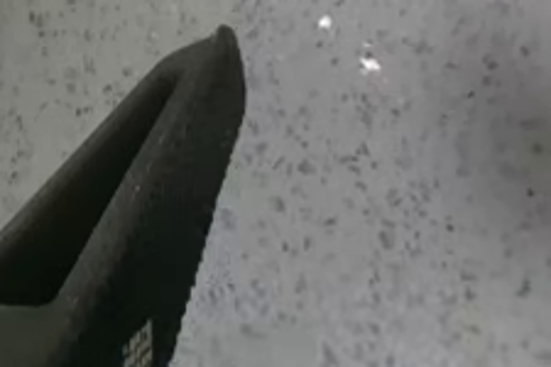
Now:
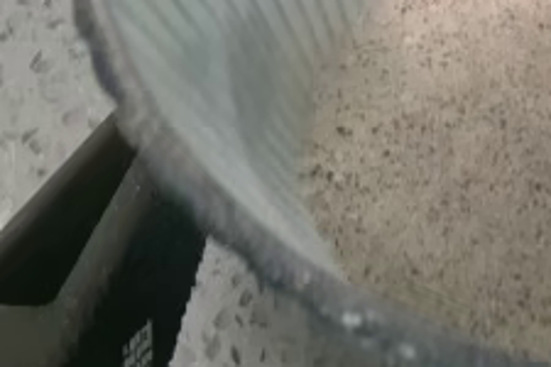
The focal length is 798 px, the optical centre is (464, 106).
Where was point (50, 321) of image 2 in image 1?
on the gripper
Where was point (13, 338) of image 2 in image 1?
on the gripper
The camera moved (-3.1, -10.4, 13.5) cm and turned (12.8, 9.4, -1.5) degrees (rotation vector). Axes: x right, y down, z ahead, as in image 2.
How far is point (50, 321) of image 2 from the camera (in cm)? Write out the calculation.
Same point in image 1: it moves with the camera, so can't triangulate
Depth ≈ 7.3 cm
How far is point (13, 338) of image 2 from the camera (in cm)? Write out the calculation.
Same point in image 1: it moves with the camera, so can't triangulate
Depth ≈ 7.1 cm
